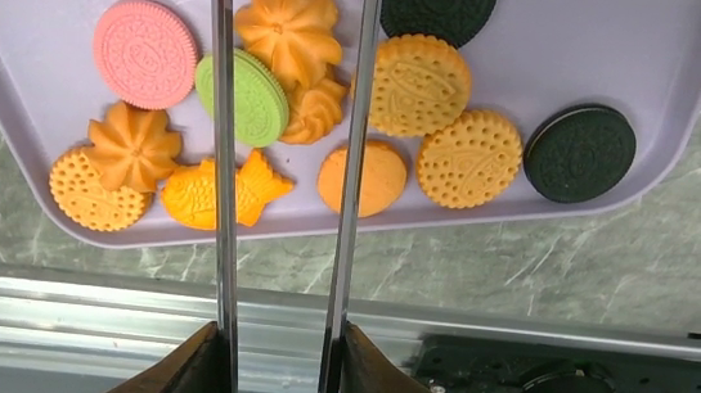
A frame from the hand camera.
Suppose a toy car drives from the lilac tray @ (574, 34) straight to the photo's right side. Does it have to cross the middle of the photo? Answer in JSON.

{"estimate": "no"}

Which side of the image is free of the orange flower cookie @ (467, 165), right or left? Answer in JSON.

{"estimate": "left"}

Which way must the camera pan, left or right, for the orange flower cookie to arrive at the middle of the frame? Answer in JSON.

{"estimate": "right"}

